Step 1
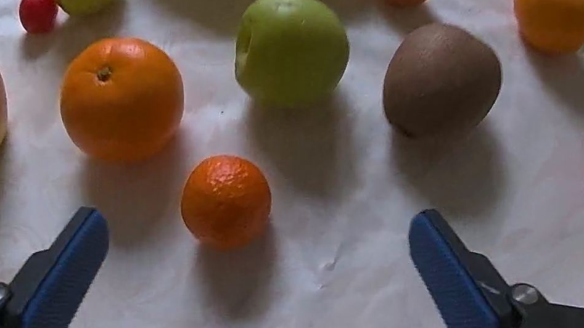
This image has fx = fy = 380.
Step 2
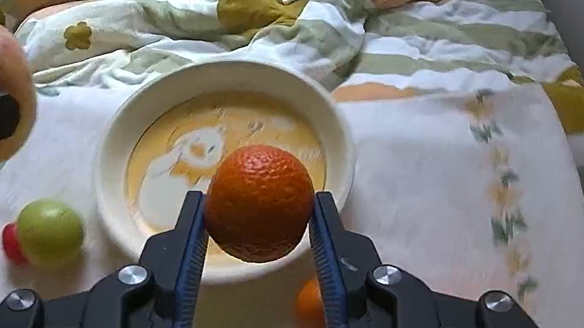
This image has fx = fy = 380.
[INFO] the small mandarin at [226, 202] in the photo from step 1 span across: 0.033 metres
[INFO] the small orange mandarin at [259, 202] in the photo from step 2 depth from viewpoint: 0.104 metres
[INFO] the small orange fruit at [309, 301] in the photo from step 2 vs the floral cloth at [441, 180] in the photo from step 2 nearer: the small orange fruit
